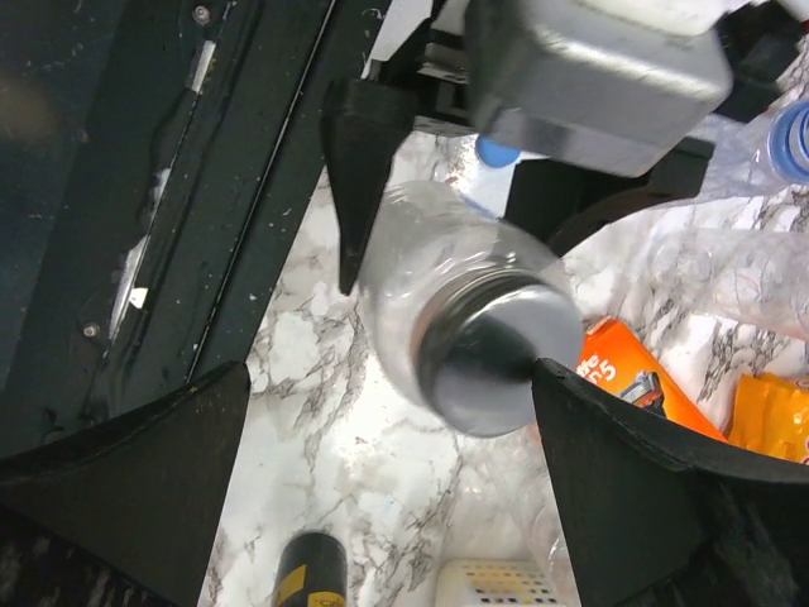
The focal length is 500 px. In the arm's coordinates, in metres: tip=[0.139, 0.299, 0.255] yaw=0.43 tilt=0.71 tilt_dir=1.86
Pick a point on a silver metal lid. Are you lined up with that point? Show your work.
Silver metal lid: pixel (499, 348)
Where the gripper would land if lowered vertically: (384, 360)
Offset right in the image ≈ 0.032 m
Offset up in the image ≈ 0.007 m
Image right, in the arm's axes = (cos(yaw), sin(yaw)) = (cos(0.43), sin(0.43)) = (0.909, 0.417)
Image up, in the arm's axes = (-sin(yaw), cos(yaw)) = (-0.417, 0.909)
Move = offset right × image right + offset up × image up = 0.032 × (0.909, 0.417) + 0.007 × (-0.417, 0.909) = (0.026, 0.020) m
Target = tip + move = (0.139, 0.299) + (0.026, 0.020) = (0.165, 0.319) m
Length of the move = √(0.026² + 0.020²) = 0.033 m
Lined up (within 0.02 m)? 0.033 ≥ 0.02, so no
